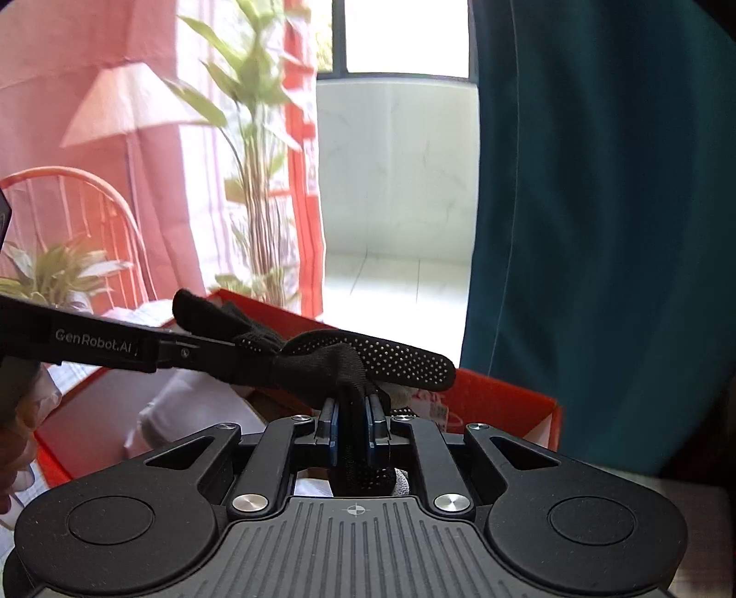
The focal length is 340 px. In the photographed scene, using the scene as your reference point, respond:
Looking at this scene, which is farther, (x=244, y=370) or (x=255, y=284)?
(x=255, y=284)

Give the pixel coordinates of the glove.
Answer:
[368,359]

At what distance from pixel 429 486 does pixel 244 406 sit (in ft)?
0.613

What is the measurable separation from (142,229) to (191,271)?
5.77 inches

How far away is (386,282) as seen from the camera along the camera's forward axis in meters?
1.701

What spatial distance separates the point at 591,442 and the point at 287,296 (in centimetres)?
77.0

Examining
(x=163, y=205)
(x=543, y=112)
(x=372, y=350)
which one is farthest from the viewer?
(x=163, y=205)

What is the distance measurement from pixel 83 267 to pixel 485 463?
1.945ft

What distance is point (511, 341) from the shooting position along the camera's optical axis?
28.8 centimetres

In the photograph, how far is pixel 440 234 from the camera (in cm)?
181.0

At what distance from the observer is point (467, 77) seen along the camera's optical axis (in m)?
1.379

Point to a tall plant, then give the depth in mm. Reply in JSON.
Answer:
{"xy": [257, 184], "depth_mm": 693}

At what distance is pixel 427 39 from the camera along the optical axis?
132.0 centimetres

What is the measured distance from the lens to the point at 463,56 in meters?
1.330

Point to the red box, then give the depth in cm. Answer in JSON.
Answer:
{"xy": [506, 405], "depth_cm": 20.3}

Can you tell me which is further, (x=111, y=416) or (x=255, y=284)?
(x=255, y=284)

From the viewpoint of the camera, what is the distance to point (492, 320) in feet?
0.944

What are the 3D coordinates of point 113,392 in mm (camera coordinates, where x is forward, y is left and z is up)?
(220, 188, -55)

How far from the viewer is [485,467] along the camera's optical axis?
7.0 cm

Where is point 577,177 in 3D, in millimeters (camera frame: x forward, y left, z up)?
(189, -160, 102)
